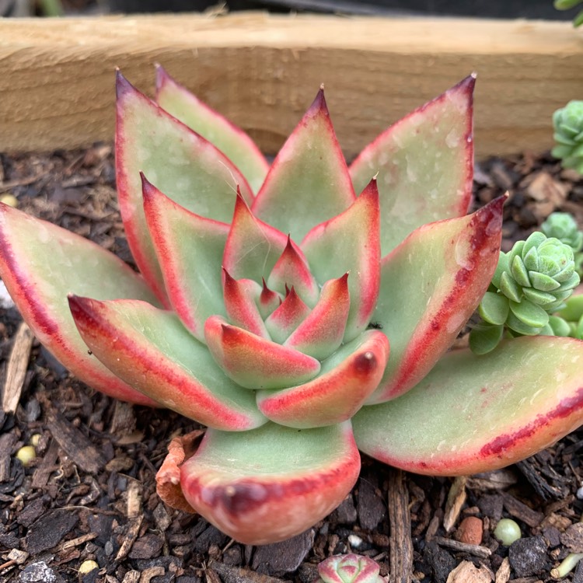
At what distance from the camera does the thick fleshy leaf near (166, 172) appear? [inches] 12.1 in
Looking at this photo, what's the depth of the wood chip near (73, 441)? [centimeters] 31.7 cm
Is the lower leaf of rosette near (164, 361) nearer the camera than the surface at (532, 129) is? yes
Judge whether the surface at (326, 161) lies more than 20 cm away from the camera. yes
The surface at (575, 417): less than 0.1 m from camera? no
